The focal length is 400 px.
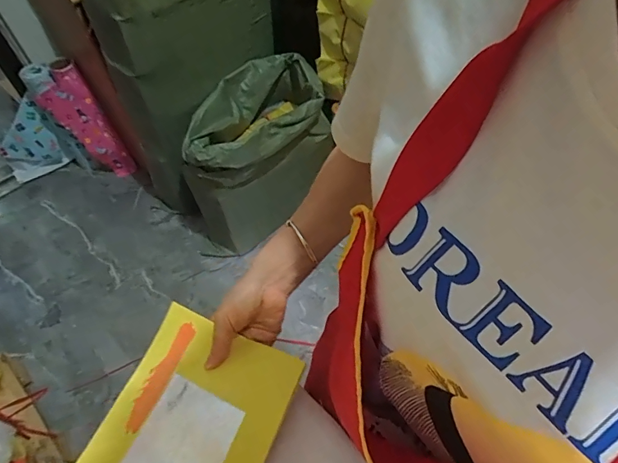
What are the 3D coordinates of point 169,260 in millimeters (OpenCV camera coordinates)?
(-556, 115, 1600)

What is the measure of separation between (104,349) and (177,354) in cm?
113.8

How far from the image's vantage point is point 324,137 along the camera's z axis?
1484 millimetres

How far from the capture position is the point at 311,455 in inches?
14.54

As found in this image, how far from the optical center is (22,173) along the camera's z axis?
6.200ft

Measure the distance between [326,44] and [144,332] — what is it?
116.5cm

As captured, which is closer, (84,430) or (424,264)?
(424,264)

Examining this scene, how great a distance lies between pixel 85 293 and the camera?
1.515 m

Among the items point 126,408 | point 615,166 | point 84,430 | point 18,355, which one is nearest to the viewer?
point 615,166

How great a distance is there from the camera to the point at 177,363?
40.7 centimetres

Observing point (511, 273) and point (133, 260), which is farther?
point (133, 260)

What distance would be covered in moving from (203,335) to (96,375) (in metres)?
1.133

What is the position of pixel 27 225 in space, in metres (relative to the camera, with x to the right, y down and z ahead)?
(-1.244, -0.026, 1.785)

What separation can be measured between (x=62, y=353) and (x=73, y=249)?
1.476 ft

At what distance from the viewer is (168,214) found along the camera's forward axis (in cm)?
172.8

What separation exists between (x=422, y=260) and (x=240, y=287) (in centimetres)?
24.6

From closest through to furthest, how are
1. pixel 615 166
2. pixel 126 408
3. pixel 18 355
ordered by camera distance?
pixel 615 166
pixel 126 408
pixel 18 355

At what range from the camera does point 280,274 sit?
1.313 feet

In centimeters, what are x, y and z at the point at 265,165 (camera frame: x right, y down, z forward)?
(-14.2, -21.6, 131.2)

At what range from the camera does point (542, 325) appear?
15.3 cm

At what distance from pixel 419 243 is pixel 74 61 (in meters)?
1.714

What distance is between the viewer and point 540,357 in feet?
0.502
